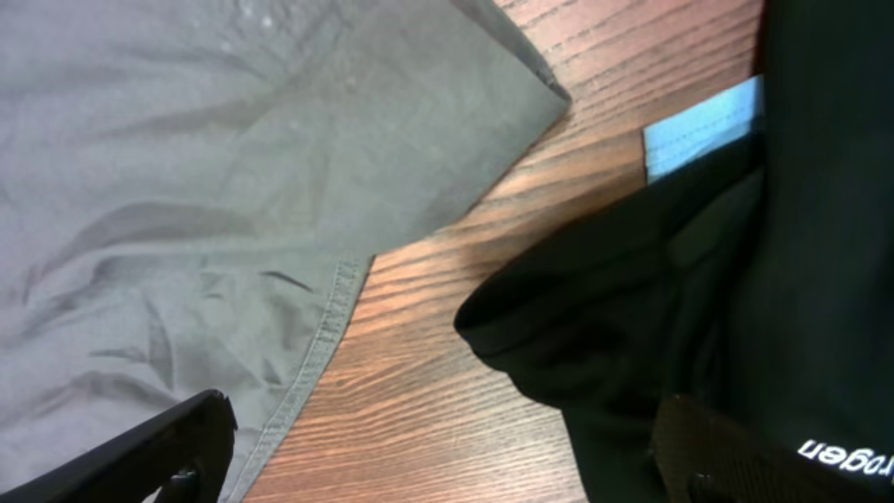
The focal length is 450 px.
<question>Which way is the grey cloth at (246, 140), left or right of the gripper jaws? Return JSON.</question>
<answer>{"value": "left"}</answer>
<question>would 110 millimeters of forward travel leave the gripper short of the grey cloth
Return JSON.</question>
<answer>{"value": true}</answer>
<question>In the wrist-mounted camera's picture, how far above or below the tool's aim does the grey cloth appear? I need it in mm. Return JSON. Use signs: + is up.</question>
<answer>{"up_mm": 28}</answer>
